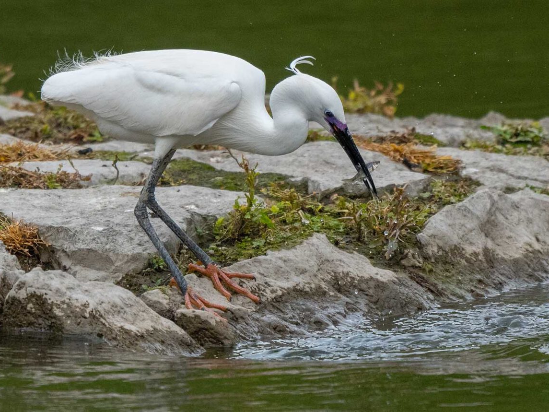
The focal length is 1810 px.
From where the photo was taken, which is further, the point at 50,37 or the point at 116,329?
the point at 50,37

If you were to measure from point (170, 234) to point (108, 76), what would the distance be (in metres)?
1.00

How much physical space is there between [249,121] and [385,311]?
142 centimetres

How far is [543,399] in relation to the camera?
21.5ft

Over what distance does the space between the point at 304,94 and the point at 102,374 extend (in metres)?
3.44

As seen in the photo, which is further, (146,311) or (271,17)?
(271,17)

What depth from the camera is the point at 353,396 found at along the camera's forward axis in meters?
6.72

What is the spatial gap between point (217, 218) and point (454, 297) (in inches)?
61.5

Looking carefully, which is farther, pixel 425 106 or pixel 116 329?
pixel 425 106

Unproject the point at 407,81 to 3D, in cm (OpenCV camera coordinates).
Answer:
(160, -150, 2182)

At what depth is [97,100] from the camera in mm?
10418

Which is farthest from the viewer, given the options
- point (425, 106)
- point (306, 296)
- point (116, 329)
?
point (425, 106)

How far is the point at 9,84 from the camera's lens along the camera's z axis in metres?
22.6

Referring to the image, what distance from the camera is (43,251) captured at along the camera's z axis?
9.96m

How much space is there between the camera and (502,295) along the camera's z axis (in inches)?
422

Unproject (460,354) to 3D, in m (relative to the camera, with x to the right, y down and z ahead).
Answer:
(0.83, 0.67, 8.13)

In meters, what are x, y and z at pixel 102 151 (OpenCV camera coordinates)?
(-1.37, -0.43, 14.39)

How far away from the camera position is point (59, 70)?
11245 mm

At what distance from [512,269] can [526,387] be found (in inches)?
180

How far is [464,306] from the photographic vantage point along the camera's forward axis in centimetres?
1019

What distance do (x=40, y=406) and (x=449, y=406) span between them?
1.45 m

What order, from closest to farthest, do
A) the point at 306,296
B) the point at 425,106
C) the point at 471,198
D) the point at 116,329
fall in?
the point at 116,329 → the point at 306,296 → the point at 471,198 → the point at 425,106

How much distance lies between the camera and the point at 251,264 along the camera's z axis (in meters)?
9.96
